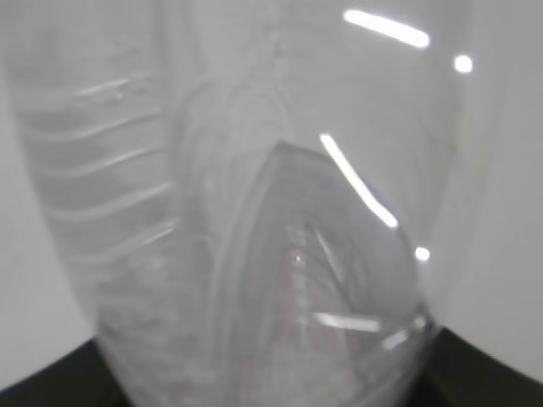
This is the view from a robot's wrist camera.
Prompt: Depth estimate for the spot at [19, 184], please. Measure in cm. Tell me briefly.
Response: Roughly 30.8cm from the viewpoint.

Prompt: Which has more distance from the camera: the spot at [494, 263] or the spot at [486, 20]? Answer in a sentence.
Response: The spot at [486, 20] is further.

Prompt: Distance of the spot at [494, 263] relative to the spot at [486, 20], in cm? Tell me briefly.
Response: Somewhere around 19.0cm.

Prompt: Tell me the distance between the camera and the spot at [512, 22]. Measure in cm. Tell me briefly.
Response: About 32.3cm from the camera.

